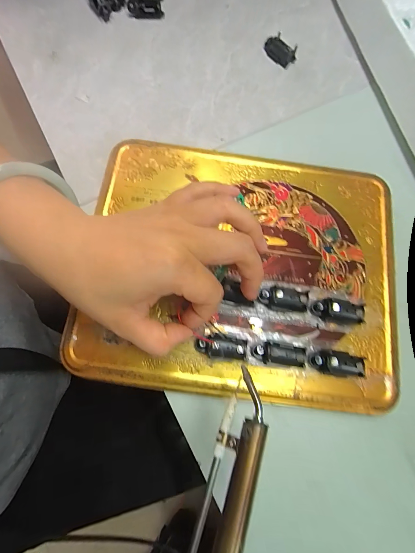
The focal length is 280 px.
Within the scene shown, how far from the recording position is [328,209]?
0.228 meters

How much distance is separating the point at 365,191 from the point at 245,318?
0.488 ft

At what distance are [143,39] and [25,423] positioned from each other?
415mm

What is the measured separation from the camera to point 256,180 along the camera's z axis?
0.766 feet

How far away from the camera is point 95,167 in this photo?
0.814 feet

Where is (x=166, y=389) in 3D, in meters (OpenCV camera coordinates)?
(-0.028, 0.078, 0.191)

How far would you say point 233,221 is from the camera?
16.4cm

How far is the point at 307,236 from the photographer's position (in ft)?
0.723

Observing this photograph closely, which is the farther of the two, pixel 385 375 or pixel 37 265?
pixel 385 375

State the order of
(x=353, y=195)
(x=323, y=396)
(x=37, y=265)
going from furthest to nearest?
(x=353, y=195) → (x=323, y=396) → (x=37, y=265)

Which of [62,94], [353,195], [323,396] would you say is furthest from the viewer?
[62,94]

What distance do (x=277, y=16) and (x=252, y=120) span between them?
13.8 cm

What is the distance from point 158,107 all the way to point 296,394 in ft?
0.901

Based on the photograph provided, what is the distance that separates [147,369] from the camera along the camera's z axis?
191 millimetres

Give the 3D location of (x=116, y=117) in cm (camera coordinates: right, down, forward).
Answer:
(-8.4, -14.8, 26.4)

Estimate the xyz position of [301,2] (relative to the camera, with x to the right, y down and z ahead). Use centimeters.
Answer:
(10.2, -29.7, 30.9)

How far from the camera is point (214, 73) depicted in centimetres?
28.2

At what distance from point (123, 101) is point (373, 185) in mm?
239

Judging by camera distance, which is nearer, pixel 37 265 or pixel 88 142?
pixel 37 265

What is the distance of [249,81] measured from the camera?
280 millimetres

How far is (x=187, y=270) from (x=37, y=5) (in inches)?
14.18

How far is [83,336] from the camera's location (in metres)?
0.193

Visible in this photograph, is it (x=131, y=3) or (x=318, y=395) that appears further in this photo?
(x=131, y=3)
